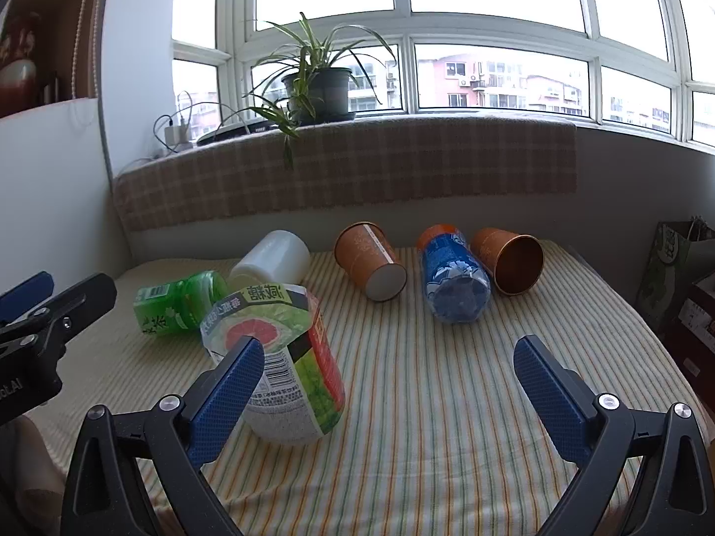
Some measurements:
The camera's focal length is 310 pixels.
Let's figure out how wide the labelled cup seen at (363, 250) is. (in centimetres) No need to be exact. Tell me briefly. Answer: The labelled cup seen at (363, 250) is approximately 6cm in width.
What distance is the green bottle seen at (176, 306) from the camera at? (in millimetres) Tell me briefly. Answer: The depth of the green bottle seen at (176, 306) is 272mm.
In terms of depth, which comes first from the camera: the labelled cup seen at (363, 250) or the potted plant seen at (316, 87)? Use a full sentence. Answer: Looking at the labelled cup seen at (363, 250) and the potted plant seen at (316, 87), what sits nearer the lens is the labelled cup.
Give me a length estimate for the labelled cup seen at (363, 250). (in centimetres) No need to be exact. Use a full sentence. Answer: The real-world length of the labelled cup seen at (363, 250) comes to approximately 10cm.
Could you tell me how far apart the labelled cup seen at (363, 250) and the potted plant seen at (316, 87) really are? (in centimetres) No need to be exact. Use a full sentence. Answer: A string stretched from the labelled cup seen at (363, 250) to the potted plant seen at (316, 87) would measure 39cm.
